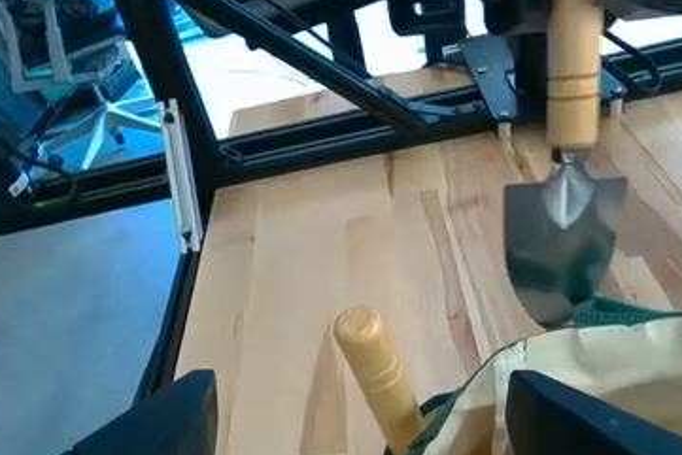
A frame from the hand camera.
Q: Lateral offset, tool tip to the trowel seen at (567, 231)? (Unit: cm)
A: 8.8 right
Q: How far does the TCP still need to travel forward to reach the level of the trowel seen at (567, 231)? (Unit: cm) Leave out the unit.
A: 13.7
